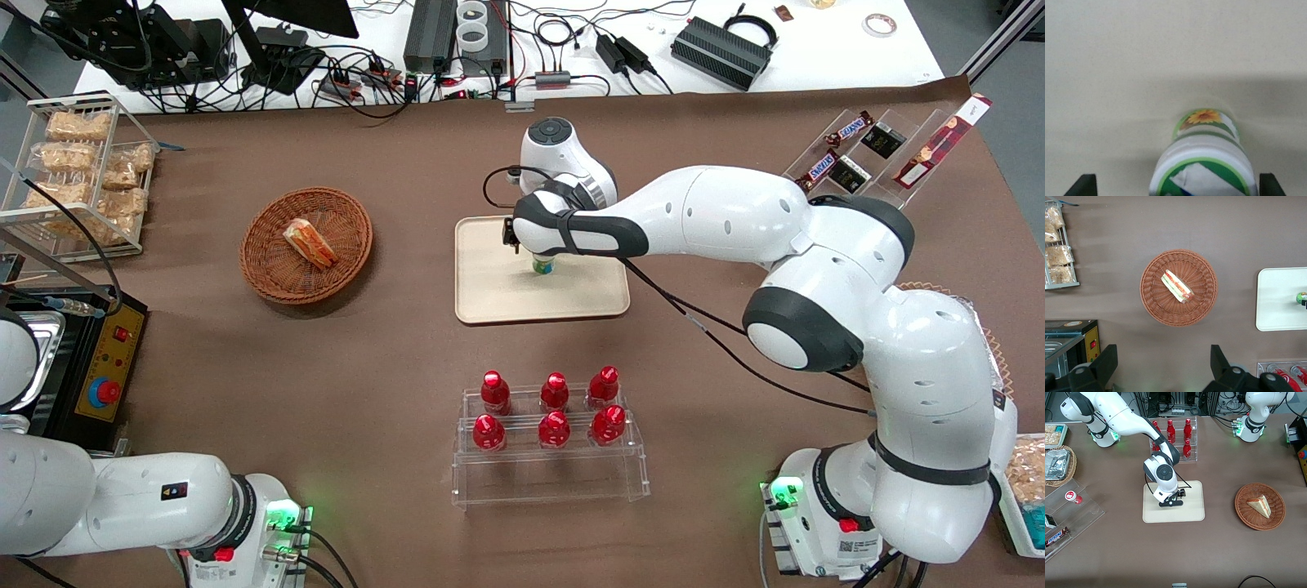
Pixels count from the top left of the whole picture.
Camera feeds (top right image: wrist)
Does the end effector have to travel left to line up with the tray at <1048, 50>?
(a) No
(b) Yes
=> (b) Yes
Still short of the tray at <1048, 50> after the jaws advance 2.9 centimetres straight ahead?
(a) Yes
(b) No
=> (a) Yes
